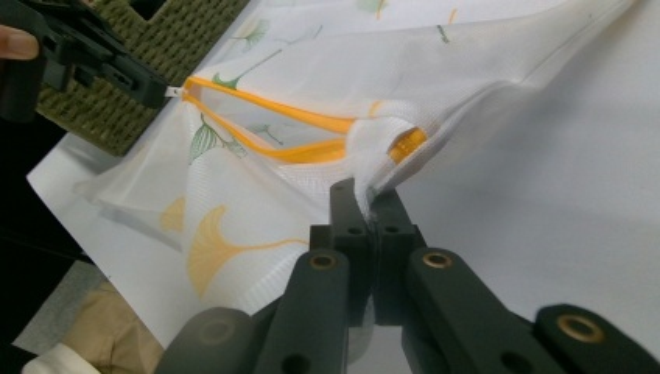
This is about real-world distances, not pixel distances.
the spot at column 55, row 290–the spot at column 159, row 125 distance: 171.8 cm
closer one (the spot at column 103, row 240, the spot at column 372, row 156): The spot at column 372, row 156
the spot at column 559, row 165 observed depth: 16.6 cm
